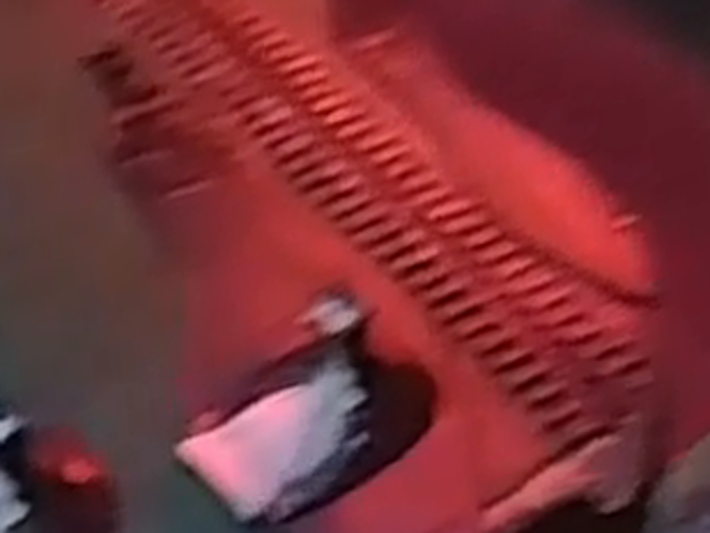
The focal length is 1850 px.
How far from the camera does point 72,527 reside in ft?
1.646

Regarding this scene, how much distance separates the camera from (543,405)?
21.99 inches

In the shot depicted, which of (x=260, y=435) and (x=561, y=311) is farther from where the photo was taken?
(x=561, y=311)

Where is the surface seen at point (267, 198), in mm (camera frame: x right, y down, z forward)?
(-29, -22, 613)

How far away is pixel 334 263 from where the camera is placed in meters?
0.588

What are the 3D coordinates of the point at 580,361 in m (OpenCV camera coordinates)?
(0.068, 0.029, 0.568)

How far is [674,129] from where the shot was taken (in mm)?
389

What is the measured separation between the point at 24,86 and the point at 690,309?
0.306 metres

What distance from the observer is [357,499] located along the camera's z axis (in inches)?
20.61

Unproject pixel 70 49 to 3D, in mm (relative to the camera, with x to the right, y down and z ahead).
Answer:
(-100, -77, 650)

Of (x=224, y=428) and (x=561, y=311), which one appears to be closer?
(x=224, y=428)

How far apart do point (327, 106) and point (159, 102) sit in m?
0.059

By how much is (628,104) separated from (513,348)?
0.593 ft

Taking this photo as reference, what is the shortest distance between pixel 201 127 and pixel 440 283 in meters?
0.110

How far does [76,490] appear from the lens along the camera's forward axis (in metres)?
0.503

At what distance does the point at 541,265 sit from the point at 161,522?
0.159 meters

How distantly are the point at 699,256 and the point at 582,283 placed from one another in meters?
0.202

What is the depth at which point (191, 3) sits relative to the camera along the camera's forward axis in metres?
0.686

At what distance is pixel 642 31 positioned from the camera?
39.0 cm

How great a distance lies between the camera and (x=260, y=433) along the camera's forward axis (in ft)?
1.721
